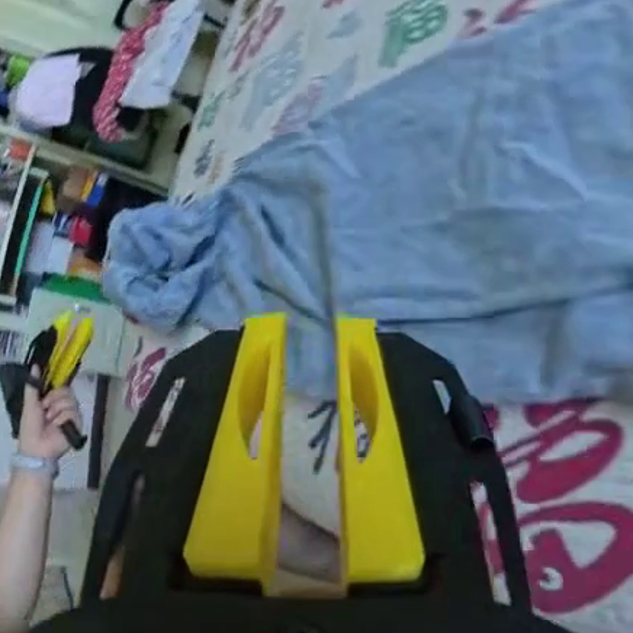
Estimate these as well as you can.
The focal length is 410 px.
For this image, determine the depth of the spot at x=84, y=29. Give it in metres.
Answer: roughly 1.937 m
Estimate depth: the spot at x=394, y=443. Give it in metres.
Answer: roughly 0.079 m
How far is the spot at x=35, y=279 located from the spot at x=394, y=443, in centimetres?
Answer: roughly 268.4 cm
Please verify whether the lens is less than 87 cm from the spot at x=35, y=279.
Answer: no
